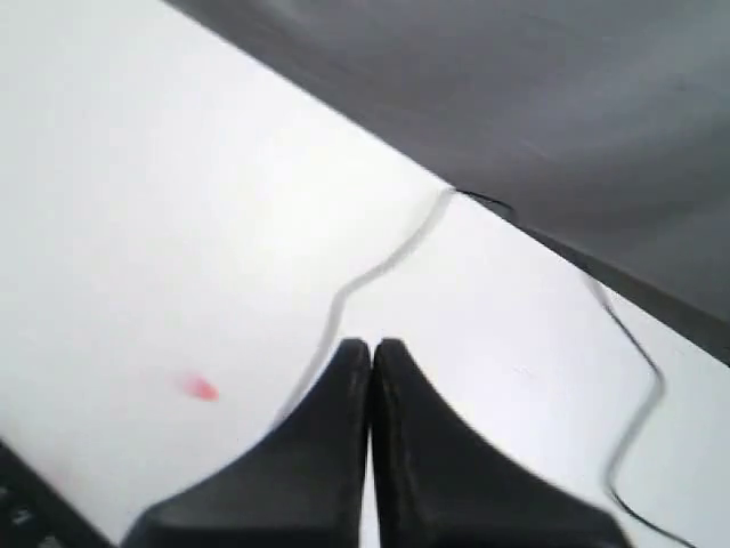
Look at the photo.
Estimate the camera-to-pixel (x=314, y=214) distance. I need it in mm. about 494 mm
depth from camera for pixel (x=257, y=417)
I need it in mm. about 401 mm
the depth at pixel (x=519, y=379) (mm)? about 457 mm
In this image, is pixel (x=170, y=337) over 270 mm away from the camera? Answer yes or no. yes
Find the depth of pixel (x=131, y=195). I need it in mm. about 465 mm
